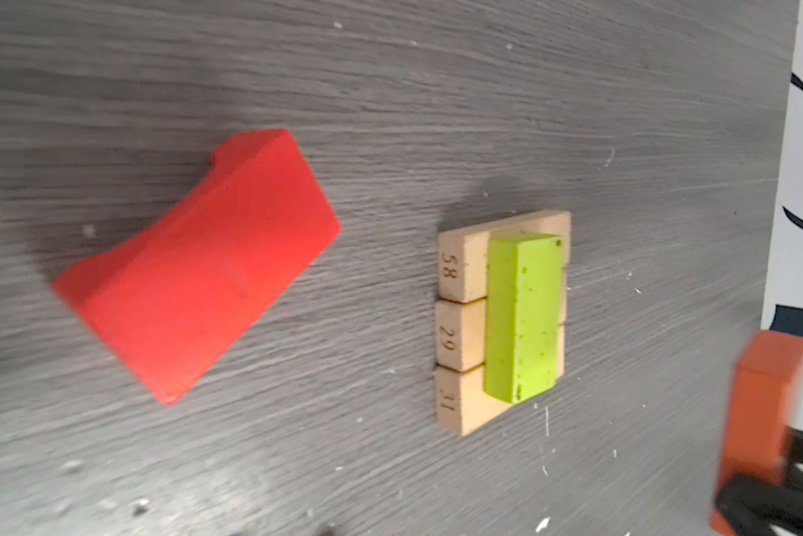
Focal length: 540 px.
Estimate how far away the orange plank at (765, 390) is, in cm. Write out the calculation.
Real size: about 4.1 cm
Edges: (749, 474), (777, 332)
Size in the image = sqrt((777 - 749)^2 + (474 - 332)^2) = 145 px
Depth = focal length * real size / size in the image = 540 * 4.1 / 145 = 15.3 cm
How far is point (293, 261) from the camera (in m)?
0.137
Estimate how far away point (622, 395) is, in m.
0.342
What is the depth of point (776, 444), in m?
0.157
